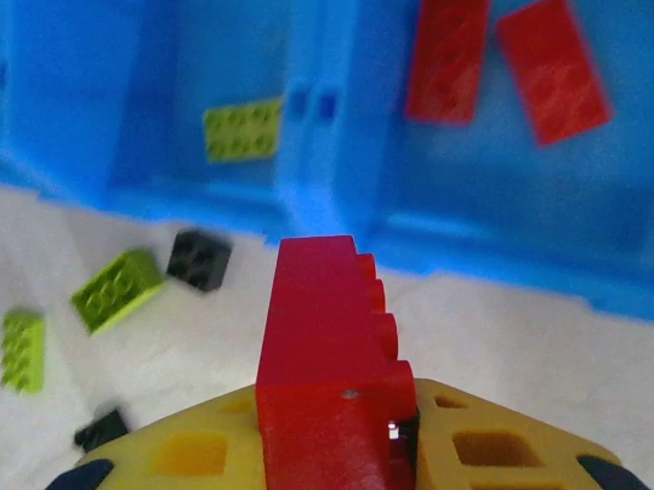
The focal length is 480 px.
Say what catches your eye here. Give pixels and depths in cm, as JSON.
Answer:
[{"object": "red brick", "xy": [330, 349], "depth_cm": 7.7}]

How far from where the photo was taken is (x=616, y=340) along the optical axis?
243mm

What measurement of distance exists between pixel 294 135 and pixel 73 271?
27.0 centimetres

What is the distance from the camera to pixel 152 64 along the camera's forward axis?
0.282m

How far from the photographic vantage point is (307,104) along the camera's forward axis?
0.164 meters

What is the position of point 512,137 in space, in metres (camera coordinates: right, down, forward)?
(0.096, -0.056, 0.243)

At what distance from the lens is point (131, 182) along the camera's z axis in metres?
0.282

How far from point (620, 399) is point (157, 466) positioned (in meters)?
0.258

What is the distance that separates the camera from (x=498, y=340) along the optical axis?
10.38 inches

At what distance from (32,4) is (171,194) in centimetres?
10.8

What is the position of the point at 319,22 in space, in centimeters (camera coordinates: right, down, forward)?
(-0.2, -7.5, 15.8)

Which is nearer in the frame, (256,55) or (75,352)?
(256,55)

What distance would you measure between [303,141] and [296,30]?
3.8 centimetres

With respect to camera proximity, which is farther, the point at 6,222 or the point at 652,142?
the point at 6,222

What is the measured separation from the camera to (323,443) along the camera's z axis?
2.77 inches

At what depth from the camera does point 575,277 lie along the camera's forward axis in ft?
0.639

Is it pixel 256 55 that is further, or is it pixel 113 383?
pixel 113 383

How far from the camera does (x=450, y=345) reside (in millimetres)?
273
